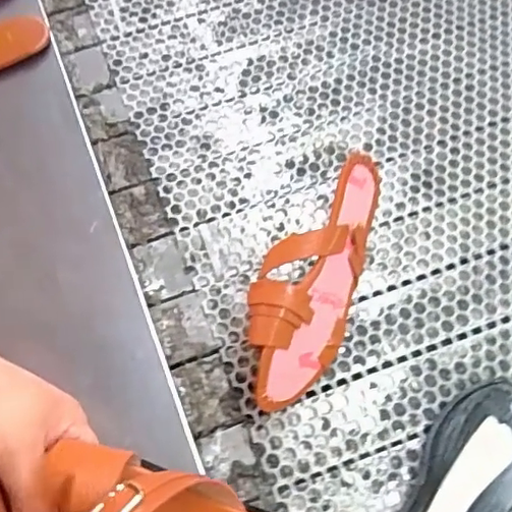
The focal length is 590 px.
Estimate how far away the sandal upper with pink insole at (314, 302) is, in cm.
52.6
